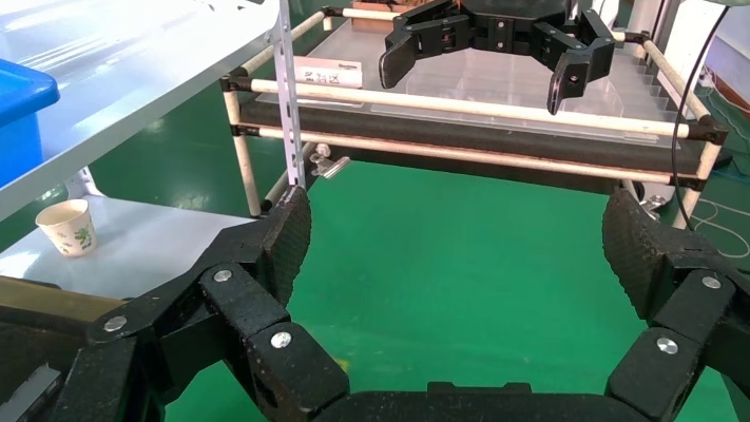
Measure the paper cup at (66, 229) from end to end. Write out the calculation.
True size ≈ 9.8 cm
Opposite edges: (58, 203), (76, 257)
Apparent size = √((76 - 58)² + (257 - 203)²) = 57 px
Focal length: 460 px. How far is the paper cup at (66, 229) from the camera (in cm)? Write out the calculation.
Depth = focal length × true size / apparent size = 460 × 9.8 / 57 = 79.1 cm
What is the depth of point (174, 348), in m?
0.095
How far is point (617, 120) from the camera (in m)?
0.956
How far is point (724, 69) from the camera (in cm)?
294.5
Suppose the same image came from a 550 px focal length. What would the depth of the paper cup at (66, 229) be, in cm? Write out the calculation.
Depth = focal length × true size / apparent size = 550 × 9.8 / 57 = 94.6 cm
